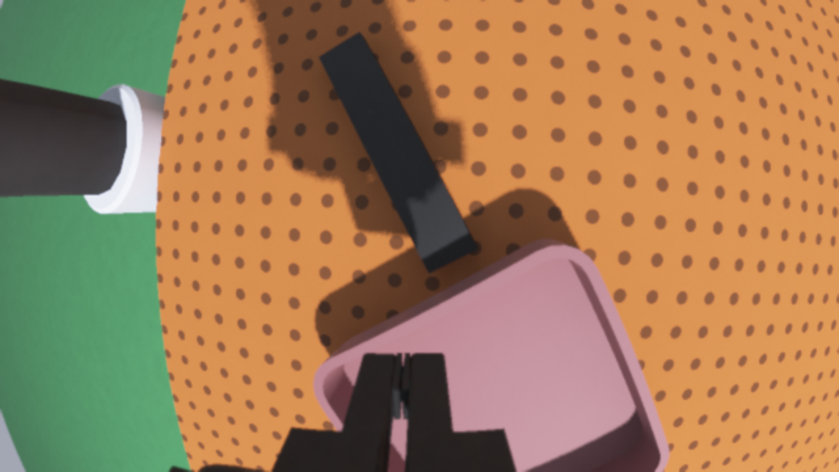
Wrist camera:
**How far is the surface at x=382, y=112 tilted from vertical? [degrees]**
90 deg

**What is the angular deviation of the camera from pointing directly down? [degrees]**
11 deg

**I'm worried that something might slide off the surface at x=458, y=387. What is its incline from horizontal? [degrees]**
0 deg

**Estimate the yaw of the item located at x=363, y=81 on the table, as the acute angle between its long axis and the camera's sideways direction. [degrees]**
62 deg

